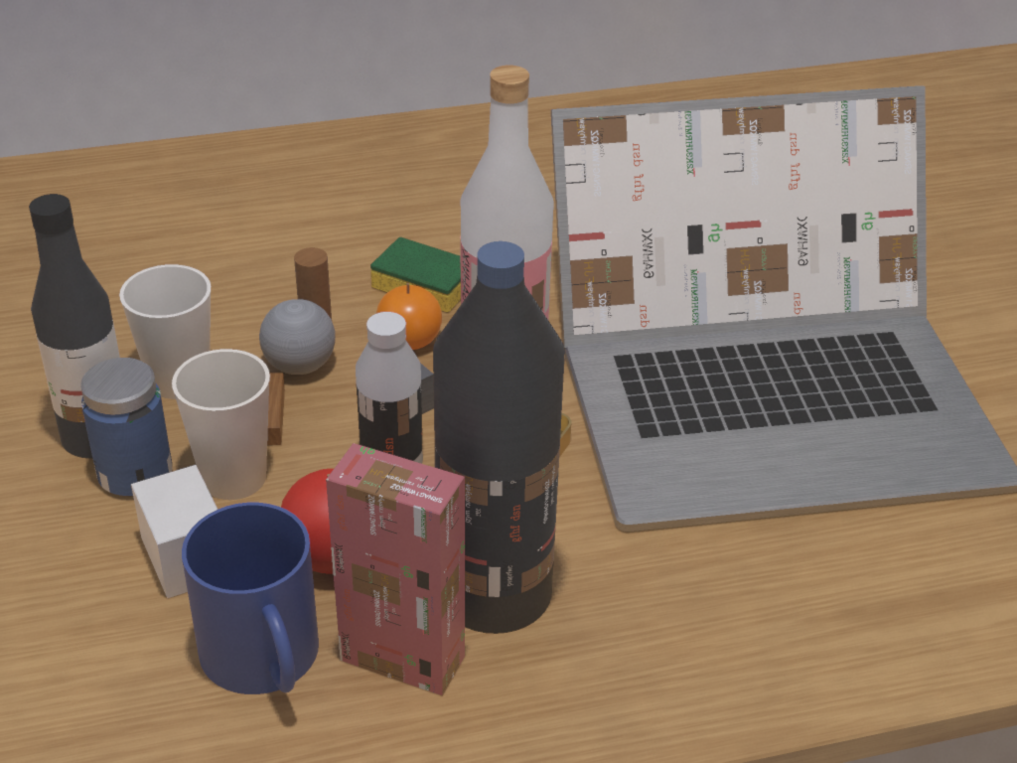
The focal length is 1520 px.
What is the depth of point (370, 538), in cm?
100.6
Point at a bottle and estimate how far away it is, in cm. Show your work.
Pixel: (389, 390)
Endpoints: (357, 389), (420, 387)
Size in the image = sqrt((420 - 357)**2 + (389 - 387)**2) = 63 px
True size ~ 5.0 cm
Distance = focal length * true size / size in the image = 1520 * 5.0 / 63 = 120.6 cm
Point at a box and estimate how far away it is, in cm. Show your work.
Pixel: (398, 566)
Endpoints: (333, 569), (464, 569)
Size in the image = 464 - 333 = 131 px
True size ~ 9.0 cm
Distance = focal length * true size / size in the image = 1520 * 9.0 / 131 = 104.4 cm
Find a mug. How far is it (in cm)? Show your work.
Pixel: (257, 617)
Endpoints: (241, 503), (259, 694)
Size in the image = sqrt((259 - 241)**2 + (694 - 503)**2) = 192 px
True size ~ 13.5 cm
Distance = focal length * true size / size in the image = 1520 * 13.5 / 192 = 106.9 cm
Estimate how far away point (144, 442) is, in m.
1.195
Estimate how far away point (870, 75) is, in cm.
180.2
